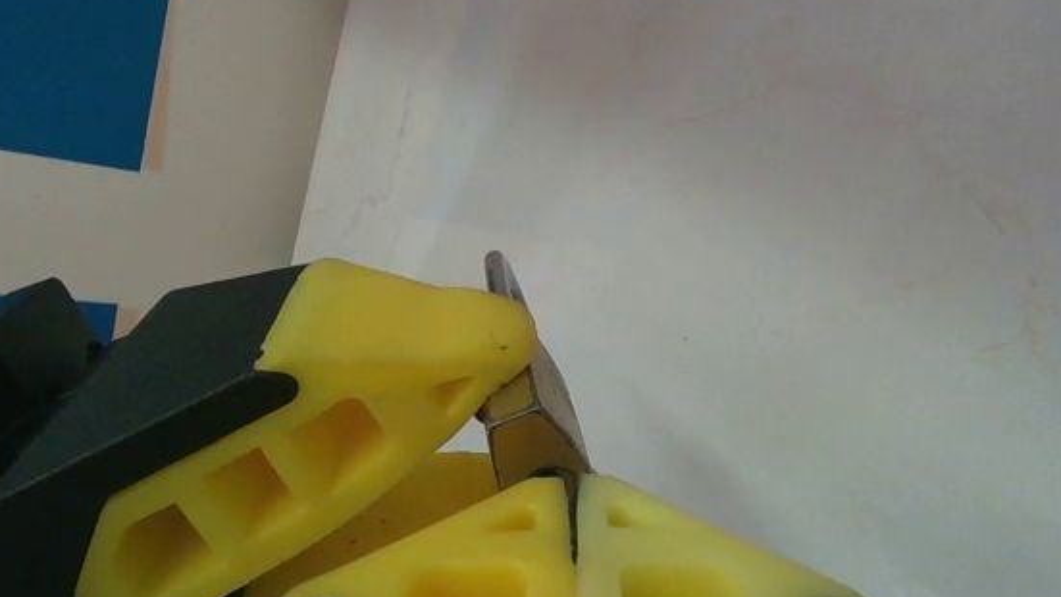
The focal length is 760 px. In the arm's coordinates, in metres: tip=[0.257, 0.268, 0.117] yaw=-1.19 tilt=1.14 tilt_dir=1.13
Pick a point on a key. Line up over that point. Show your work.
Key: at (532, 416)
Where the gripper would land: (1006, 497)
Offset right in the image ~ -0.009 m
Offset up in the image ~ 0.012 m
Image right, in the arm's axes = (cos(yaw), sin(yaw)) = (cos(-1.19), sin(-1.19)) = (0.372, -0.928)
Image up, in the arm's axes = (-sin(yaw), cos(yaw)) = (0.928, 0.372)
Move = offset right * image right + offset up * image up = -0.009 * (0.372, -0.928) + 0.012 * (0.928, 0.372) = (0.008, 0.013) m
Target = tip + move = (0.257, 0.268) + (0.008, 0.013) = (0.265, 0.281) m
Distance to move = sqrt(0.008**2 + 0.013**2) = 0.015 m
Already lined up (within 0.02 m)? 0.015 < 0.02, so yes
